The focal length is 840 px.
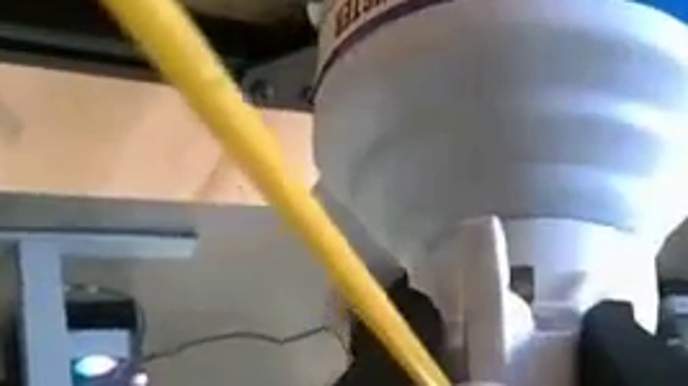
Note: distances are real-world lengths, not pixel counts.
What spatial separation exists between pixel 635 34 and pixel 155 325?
8.087ft

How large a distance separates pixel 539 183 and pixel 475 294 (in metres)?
0.018

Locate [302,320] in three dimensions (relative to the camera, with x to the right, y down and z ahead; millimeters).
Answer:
(-118, 401, 2674)

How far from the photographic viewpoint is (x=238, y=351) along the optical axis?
2.746m

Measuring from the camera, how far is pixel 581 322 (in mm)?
99

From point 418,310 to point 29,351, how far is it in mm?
1857

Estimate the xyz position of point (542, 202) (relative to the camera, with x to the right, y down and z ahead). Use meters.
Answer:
(0.026, 0.001, 0.106)

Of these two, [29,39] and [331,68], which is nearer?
[331,68]

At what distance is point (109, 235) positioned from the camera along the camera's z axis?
6.643ft

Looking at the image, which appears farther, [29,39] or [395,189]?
[29,39]

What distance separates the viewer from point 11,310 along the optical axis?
2.182 m

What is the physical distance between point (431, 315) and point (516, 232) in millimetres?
16

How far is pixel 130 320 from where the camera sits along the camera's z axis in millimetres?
2275

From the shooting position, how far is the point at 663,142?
109mm

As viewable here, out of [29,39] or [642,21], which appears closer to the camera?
[642,21]

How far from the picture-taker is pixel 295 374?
301.7 centimetres

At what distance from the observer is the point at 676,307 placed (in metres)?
3.283

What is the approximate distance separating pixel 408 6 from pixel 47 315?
191.0 cm

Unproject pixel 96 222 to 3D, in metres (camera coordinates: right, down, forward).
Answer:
(-0.547, 0.067, 1.978)

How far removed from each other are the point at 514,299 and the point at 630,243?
20 millimetres

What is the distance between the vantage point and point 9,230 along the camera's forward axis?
1.908 metres
